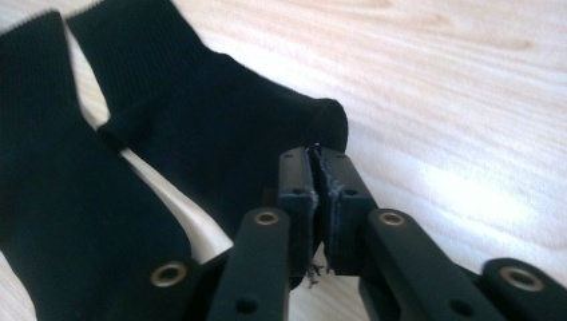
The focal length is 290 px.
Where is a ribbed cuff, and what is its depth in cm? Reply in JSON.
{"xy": [142, 47], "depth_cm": 19.6}
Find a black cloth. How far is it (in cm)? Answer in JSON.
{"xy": [91, 232], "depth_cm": 15.3}
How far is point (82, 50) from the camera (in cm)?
20.4
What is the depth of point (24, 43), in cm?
21.0
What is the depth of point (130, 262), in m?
0.14
